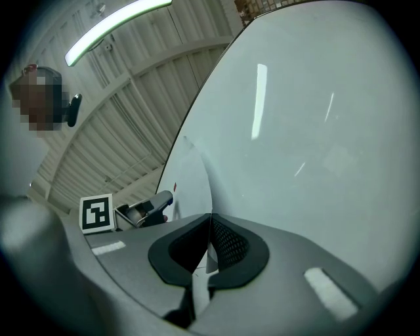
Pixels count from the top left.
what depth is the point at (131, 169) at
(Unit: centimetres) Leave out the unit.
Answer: 159.1
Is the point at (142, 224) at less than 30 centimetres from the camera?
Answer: yes
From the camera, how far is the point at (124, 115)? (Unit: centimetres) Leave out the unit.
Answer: 102.4
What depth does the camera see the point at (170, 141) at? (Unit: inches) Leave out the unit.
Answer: 60.2
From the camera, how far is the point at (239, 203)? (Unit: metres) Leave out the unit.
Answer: 0.112
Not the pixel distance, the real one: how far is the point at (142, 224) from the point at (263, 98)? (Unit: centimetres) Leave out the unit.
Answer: 28.2
